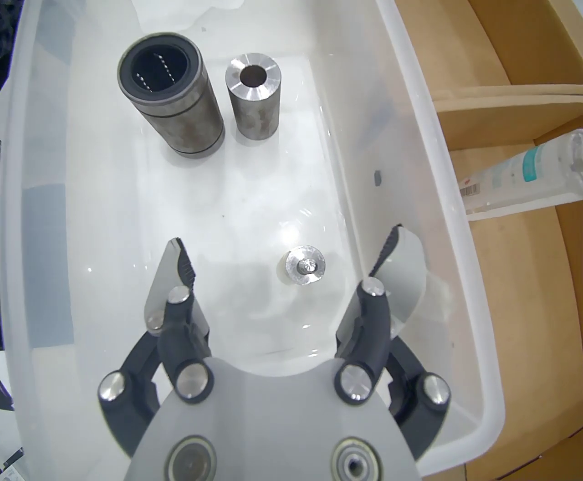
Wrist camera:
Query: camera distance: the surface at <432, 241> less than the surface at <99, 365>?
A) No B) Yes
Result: B)
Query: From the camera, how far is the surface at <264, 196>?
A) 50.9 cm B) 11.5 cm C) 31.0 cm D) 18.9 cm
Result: D)
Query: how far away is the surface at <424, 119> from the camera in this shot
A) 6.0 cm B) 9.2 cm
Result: B)
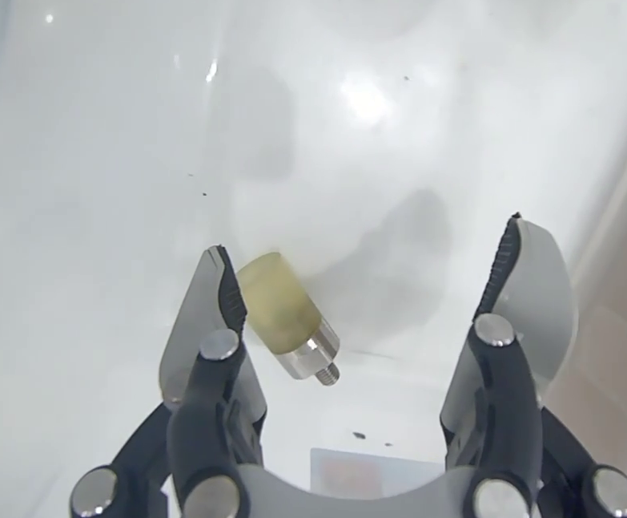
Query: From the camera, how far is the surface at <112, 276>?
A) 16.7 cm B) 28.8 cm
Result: A)
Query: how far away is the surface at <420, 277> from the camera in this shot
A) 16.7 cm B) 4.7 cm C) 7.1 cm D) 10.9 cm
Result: A)
